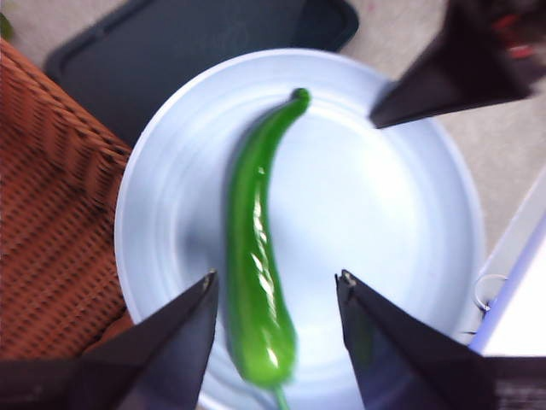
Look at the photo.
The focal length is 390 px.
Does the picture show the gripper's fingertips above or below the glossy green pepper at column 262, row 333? The gripper's fingertips appear above the glossy green pepper at column 262, row 333 in the picture.
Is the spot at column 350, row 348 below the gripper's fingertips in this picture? Yes.
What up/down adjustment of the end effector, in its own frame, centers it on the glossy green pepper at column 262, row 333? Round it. Shift 6 centimetres down.
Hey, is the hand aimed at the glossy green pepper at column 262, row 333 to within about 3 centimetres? no
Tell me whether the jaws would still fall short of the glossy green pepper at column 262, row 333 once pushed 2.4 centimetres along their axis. yes
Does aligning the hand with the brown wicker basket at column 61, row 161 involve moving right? no
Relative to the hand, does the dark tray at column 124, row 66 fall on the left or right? That's left.
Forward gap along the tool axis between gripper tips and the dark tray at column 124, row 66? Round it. Looks like 24 centimetres.
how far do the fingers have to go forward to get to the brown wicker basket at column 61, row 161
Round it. 17 centimetres more.
